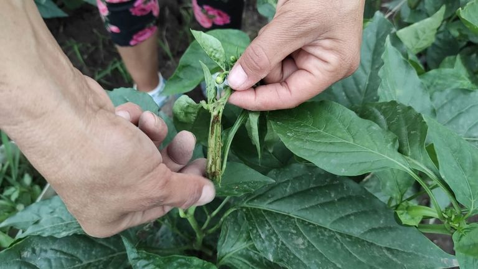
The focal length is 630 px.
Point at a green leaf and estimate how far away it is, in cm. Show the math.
Position in the image: (337, 139)
Edge pixels: (269, 117), (406, 162)
Apparent size = sqrt((406 - 269)^2 + (162 - 117)^2) = 144 px
Actual size: about 11.5 cm
Depth = focal length * actual size / apparent size = 630 * 11.5 / 144 = 50.3 cm
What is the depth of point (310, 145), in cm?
49.4
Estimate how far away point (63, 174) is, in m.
0.417
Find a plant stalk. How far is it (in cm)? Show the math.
Position in the image: (216, 139)
Edge pixels: (212, 180), (226, 86)
Apparent size = sqrt((226 - 212)^2 + (180 - 86)^2) = 95 px
Actual size: about 7.2 cm
Depth = focal length * actual size / apparent size = 630 * 7.2 / 95 = 47.7 cm
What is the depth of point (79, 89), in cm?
41.6
